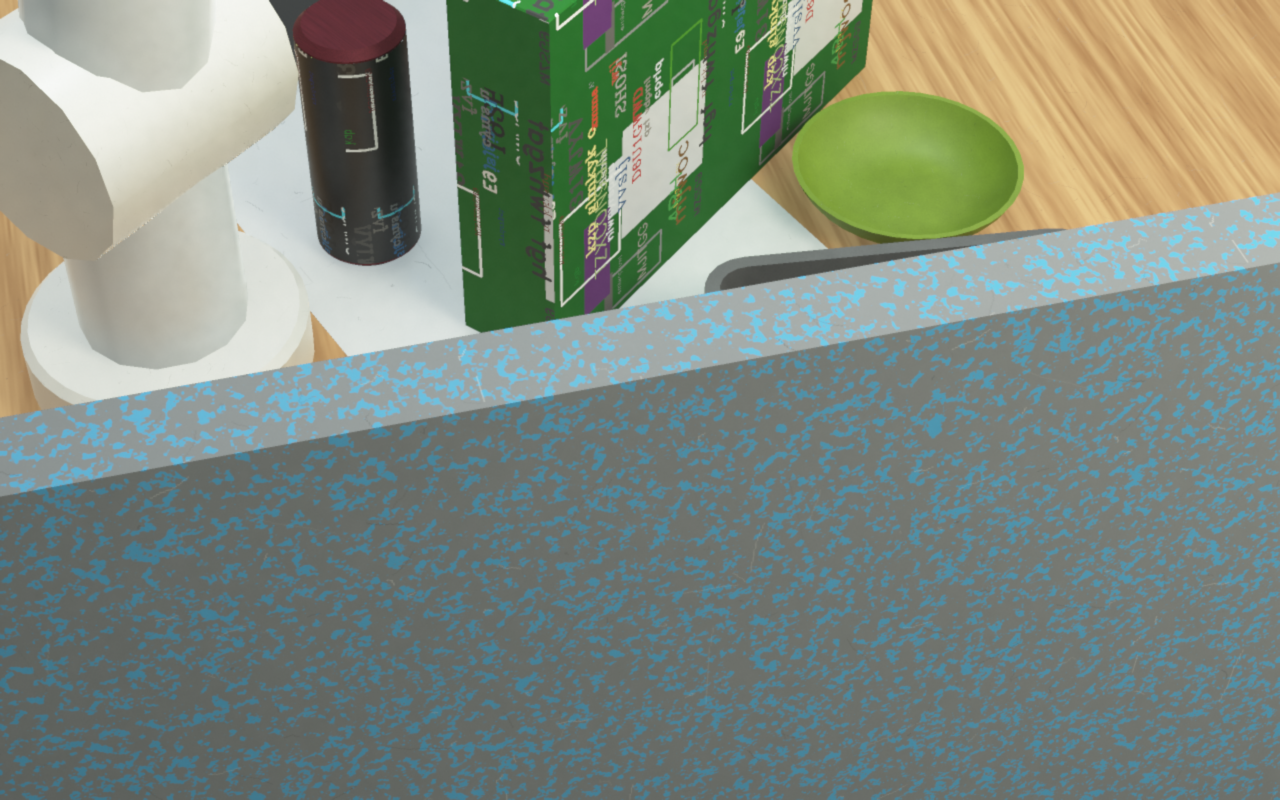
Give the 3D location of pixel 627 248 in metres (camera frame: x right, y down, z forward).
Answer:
(-0.006, -0.074, 1.044)

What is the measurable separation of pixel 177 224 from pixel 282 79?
3.06 inches

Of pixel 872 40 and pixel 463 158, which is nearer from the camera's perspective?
pixel 463 158

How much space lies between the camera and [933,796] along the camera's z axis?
546 mm

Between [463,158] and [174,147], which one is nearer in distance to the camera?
[174,147]

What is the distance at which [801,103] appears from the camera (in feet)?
3.778

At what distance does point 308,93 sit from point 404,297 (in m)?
0.116

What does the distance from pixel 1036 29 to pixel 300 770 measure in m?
0.878

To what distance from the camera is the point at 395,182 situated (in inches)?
41.36

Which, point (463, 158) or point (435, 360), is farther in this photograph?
point (463, 158)

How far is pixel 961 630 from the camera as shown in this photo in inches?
19.55

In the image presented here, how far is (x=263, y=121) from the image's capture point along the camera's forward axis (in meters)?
0.930

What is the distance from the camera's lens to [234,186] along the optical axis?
3.700ft

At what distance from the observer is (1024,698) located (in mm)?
525

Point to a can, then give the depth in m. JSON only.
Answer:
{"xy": [359, 129], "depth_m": 1.019}

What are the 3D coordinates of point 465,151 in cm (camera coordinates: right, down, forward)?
(-7.9, -11.3, 97.3)

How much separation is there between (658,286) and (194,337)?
23.7cm

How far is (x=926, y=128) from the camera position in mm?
1148
